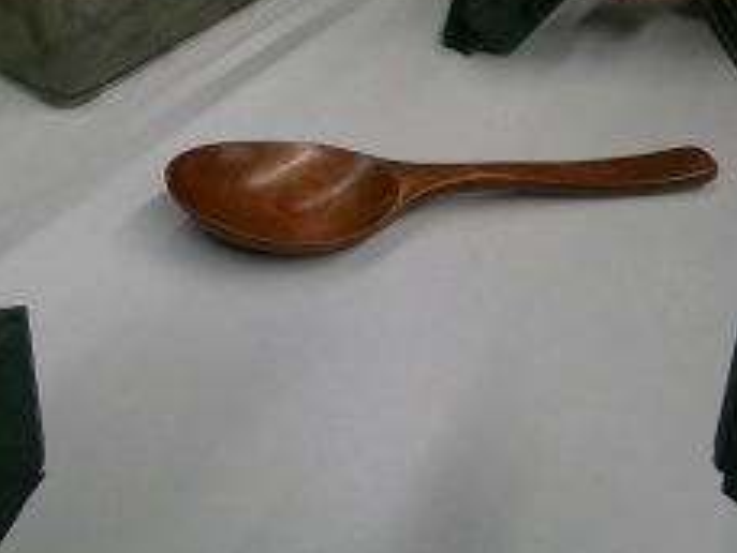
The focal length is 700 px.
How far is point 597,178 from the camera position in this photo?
231 millimetres

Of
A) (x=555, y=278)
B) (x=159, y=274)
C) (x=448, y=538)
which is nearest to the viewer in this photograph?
(x=448, y=538)

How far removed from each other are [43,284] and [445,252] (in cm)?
11.1

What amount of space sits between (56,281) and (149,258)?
0.081ft

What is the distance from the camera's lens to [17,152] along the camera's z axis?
0.202 m

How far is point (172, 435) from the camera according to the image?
0.154 meters

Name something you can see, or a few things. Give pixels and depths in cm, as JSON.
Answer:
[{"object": "spoon", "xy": [326, 194], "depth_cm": 20.2}]

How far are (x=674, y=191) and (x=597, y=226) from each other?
0.129ft

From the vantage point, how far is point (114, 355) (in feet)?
0.539

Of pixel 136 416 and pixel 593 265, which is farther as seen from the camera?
pixel 593 265

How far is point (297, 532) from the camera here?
14.6 cm

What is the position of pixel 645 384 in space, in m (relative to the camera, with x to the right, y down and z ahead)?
(0.072, 0.028, 0.189)

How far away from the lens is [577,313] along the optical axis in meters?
0.201

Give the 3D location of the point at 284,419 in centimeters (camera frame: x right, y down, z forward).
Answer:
(-2.0, 3.3, 16.2)

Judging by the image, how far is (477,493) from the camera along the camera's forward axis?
159 millimetres

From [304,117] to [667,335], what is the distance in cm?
13.2

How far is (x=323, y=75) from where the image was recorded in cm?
25.5

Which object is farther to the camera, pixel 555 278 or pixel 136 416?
pixel 555 278
